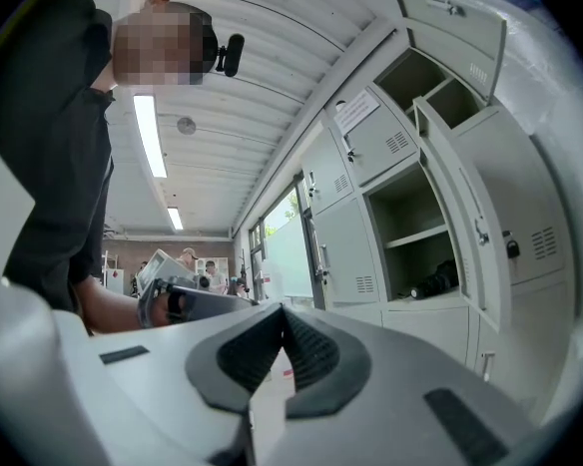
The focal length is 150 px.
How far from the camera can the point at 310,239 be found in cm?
204.9

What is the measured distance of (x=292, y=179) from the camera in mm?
2463

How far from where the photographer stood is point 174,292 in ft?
0.469

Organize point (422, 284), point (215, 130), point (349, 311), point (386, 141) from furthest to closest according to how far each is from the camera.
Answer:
point (215, 130), point (349, 311), point (386, 141), point (422, 284)

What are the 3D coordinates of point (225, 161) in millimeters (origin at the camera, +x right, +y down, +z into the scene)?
(-1080, -1171, 2205)

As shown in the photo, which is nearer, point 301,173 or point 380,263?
point 380,263

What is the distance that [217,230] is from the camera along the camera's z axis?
15.669 feet

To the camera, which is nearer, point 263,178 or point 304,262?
point 304,262

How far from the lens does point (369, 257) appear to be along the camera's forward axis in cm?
53.4

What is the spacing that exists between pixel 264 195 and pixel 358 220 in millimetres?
2527

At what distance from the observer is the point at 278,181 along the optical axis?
97.99 inches

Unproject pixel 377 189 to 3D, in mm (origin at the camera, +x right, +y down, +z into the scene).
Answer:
(337, -171, 530)

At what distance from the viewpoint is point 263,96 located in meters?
1.325

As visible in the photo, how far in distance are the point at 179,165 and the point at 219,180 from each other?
0.768 metres

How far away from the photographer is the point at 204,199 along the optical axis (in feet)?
10.136

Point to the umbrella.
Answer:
(435, 278)

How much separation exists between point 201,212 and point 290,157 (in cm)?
286.9

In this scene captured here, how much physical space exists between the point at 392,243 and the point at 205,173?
9.428 ft
